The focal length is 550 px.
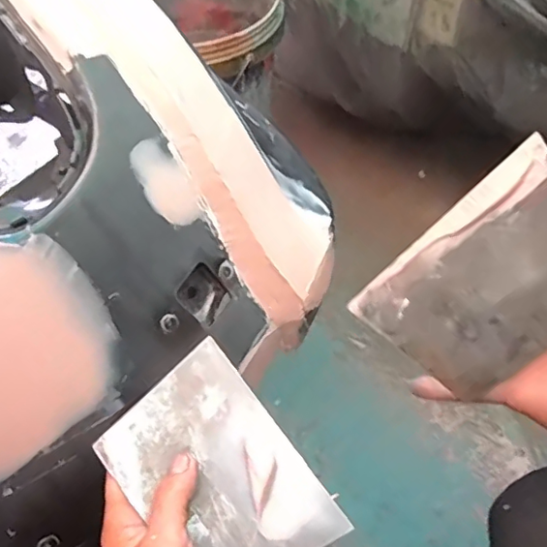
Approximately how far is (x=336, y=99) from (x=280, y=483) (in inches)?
39.18

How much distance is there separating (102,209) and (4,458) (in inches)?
6.52

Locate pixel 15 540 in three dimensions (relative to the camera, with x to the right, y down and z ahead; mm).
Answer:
(-168, 173, 328)

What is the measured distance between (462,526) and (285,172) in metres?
0.591

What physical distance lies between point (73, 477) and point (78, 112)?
0.241m

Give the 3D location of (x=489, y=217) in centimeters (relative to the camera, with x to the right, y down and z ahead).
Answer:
(12.8, -3.1, 35.1)

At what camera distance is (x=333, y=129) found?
1231 millimetres

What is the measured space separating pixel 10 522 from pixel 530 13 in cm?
88.3

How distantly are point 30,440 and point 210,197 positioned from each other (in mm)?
207

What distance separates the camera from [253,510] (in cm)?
31.0

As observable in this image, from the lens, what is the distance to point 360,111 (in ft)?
3.887

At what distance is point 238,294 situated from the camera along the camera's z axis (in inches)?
16.59

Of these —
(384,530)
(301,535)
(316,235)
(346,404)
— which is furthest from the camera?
(346,404)

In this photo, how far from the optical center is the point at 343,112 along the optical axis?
120.7cm

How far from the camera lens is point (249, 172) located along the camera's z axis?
0.445 meters

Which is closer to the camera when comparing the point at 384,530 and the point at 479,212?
the point at 479,212

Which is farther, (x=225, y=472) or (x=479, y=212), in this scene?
(x=479, y=212)

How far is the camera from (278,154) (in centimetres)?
52.3

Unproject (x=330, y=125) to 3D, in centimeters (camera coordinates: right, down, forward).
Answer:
(11.4, -30.1, 122.8)

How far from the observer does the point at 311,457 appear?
79.9 centimetres

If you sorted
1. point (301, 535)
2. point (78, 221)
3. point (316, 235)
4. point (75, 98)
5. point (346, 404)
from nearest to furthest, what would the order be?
point (301, 535) → point (78, 221) → point (75, 98) → point (316, 235) → point (346, 404)

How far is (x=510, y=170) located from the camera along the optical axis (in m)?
0.346
